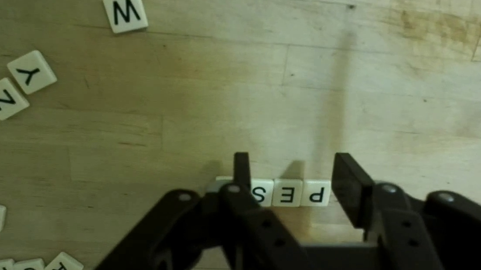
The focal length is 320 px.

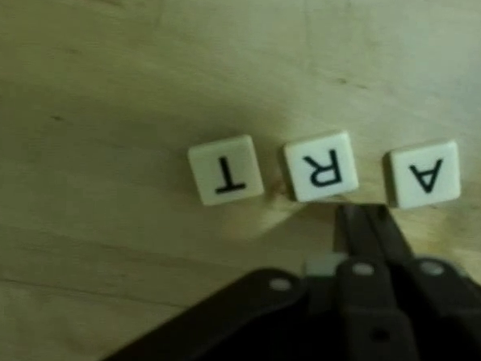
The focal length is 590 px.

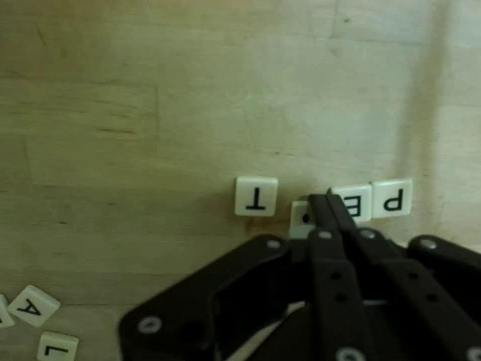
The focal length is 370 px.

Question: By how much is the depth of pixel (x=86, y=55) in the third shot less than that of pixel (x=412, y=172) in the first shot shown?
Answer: 0.067 m

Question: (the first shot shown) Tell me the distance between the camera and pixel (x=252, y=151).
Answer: 0.201 m

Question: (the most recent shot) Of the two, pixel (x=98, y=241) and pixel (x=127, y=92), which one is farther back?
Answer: Pixel (x=98, y=241)

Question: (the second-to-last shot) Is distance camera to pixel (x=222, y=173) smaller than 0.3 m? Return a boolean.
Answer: True

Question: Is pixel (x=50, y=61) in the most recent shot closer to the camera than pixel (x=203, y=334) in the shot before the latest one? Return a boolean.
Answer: False

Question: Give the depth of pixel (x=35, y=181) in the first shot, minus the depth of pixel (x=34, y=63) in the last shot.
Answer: 0.049 m

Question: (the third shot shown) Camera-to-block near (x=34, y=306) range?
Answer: 0.190 m

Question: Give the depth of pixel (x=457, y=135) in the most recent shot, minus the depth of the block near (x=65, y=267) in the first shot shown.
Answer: -0.054 m

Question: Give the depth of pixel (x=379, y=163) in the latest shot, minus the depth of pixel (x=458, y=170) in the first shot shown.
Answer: -0.050 m

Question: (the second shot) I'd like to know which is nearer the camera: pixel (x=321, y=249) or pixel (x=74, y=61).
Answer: Pixel (x=74, y=61)

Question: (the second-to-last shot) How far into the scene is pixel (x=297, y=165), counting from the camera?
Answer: 0.170 m

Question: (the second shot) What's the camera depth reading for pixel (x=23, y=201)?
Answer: 0.178 m

